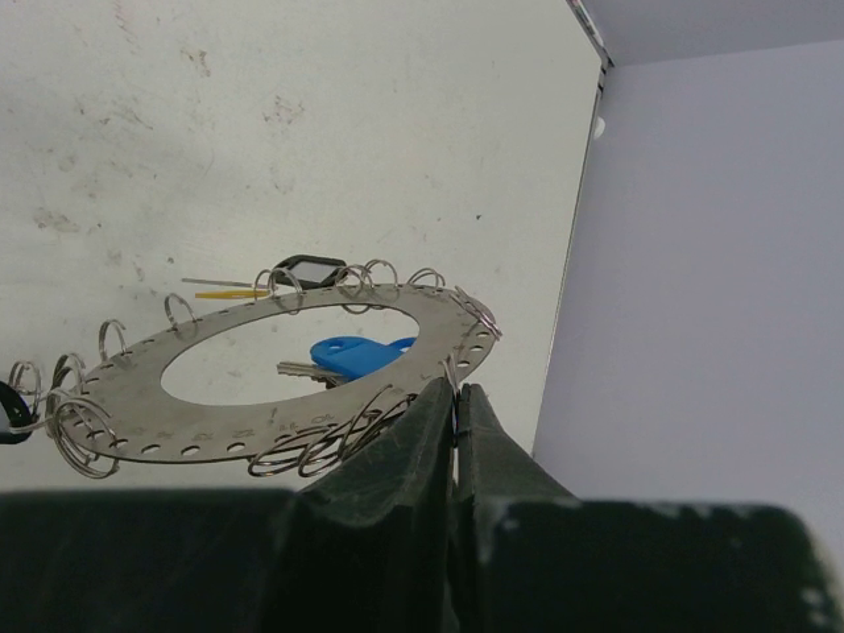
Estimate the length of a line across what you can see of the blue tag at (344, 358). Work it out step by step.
Real size ≈ 2.9 cm
Endpoints: (311, 358), (396, 358)
Size in the image = 396 − 311 = 85 px
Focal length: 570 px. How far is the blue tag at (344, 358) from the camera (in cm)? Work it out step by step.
Depth = focal length × real size ÷ size in the image = 570 × 2.9 ÷ 85 = 19.4 cm
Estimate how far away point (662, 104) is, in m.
0.90
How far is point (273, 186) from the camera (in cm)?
41.6
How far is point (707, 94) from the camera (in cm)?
86.5
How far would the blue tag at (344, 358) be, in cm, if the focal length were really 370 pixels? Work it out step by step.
Depth = focal length × real size ÷ size in the image = 370 × 2.9 ÷ 85 = 12.6 cm
